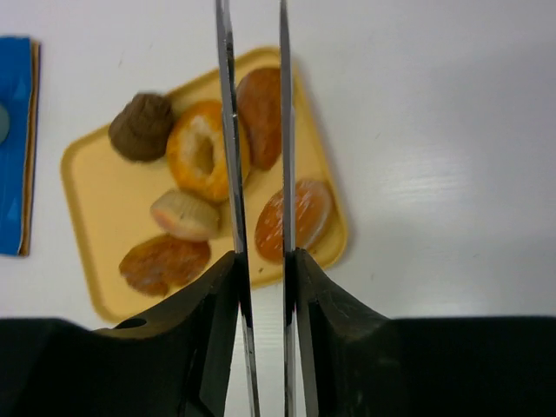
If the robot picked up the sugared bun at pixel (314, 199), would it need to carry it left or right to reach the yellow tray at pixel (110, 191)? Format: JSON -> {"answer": "left"}
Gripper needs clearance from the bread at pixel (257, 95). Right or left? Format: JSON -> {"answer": "right"}
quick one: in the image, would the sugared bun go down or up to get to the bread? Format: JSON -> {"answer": "up"}
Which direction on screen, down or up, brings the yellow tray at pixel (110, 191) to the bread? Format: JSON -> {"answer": "up"}
